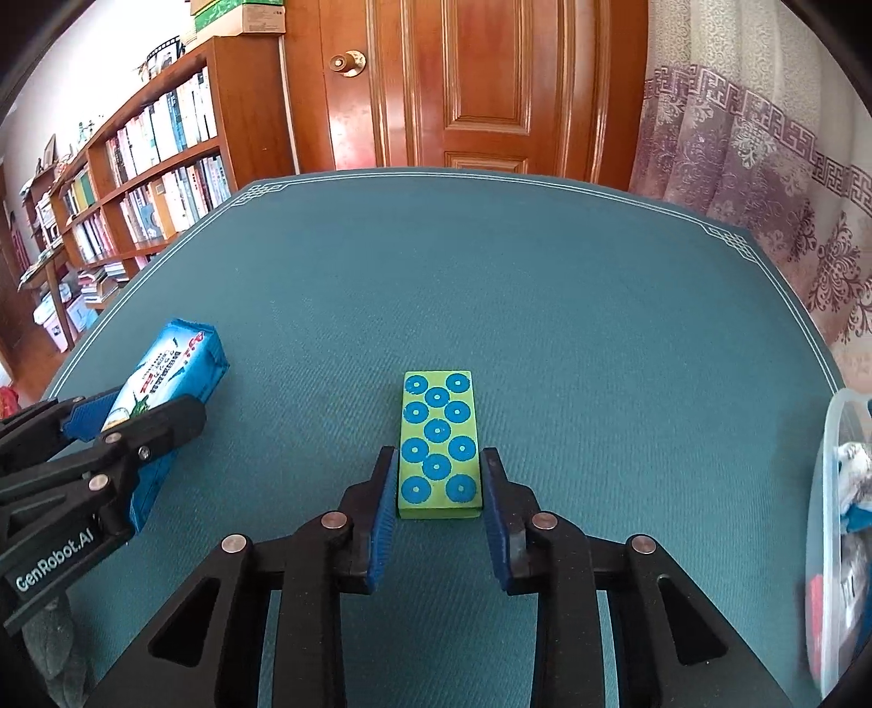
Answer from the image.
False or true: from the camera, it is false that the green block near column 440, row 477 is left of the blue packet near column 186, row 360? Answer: True.
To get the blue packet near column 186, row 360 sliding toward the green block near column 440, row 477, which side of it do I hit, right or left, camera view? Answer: Left.
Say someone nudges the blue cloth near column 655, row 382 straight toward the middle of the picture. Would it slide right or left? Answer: Left.
